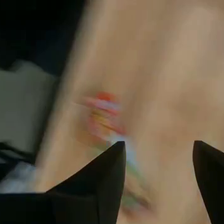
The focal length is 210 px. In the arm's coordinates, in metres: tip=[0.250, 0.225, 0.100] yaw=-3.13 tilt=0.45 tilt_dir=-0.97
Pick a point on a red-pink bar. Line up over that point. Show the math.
Red-pink bar: at (103, 123)
Going straight down, the gripper lands at: (178, 132)
Error right in the picture ~ -0.087 m
Error up in the picture ~ 0.010 m
Picture right, in the arm's axes = (cos(yaw), sin(yaw)) = (cos(-3.13), sin(-3.13)) = (-1.000, -0.012)
Picture up, in the arm's axes = (-sin(yaw), cos(yaw)) = (0.012, -1.000)
Move = error right * picture right + error up * picture up = -0.087 * (-1.000, -0.012) + 0.010 * (0.012, -1.000) = (0.087, -0.009) m
New position = tip + move = (0.250, 0.225) + (0.087, -0.009) = (0.337, 0.216) m
Distance to move = sqrt(0.087**2 + (-0.009)**2) = 0.087 m
Lined up to begin with (within 0.02 m)? 0.087 >= 0.02, so no
